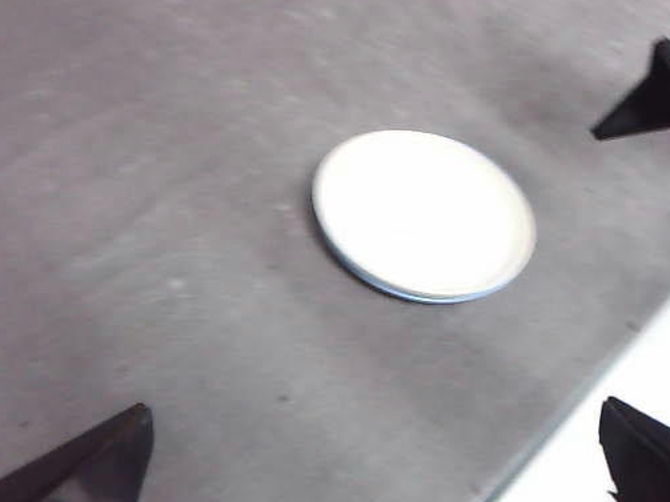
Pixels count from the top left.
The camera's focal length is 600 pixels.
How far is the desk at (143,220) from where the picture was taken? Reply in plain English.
The camera is separated from the desk at (143,220) by 55.5 centimetres.
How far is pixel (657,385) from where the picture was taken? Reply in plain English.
The camera is separated from pixel (657,385) by 49.9 centimetres.
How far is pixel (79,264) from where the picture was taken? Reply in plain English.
The camera is separated from pixel (79,264) by 52.4 centimetres.
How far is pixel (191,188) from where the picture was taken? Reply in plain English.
The camera is separated from pixel (191,188) by 58.1 centimetres.
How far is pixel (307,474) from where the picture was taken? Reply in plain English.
The camera is separated from pixel (307,474) by 43.8 centimetres.
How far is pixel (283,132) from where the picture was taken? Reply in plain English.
The camera is separated from pixel (283,132) by 63.5 centimetres.
